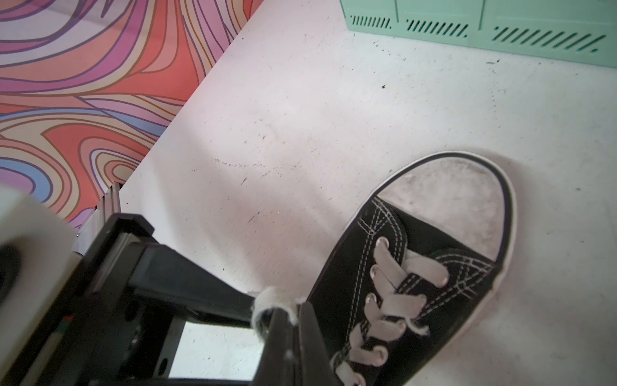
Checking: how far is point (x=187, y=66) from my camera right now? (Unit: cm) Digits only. 50.9
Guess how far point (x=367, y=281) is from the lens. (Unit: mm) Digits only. 138
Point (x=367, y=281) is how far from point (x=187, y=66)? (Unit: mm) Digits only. 583
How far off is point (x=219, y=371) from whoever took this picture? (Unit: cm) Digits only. 20.0
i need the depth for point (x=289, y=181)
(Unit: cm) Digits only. 24.5
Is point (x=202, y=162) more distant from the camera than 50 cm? no
